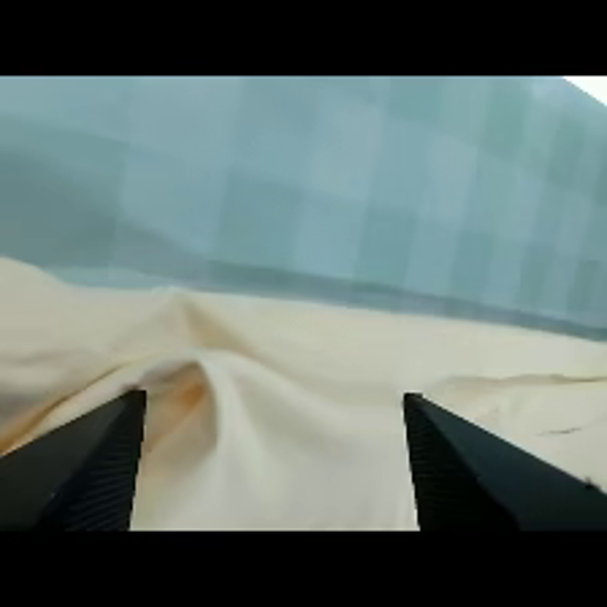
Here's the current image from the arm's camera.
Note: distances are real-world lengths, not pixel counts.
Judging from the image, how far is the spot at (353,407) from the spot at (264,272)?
9.0 centimeters or so.
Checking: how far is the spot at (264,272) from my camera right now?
It's roughly 24.8 centimeters from the lens.
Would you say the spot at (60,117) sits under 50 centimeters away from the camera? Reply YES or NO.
YES
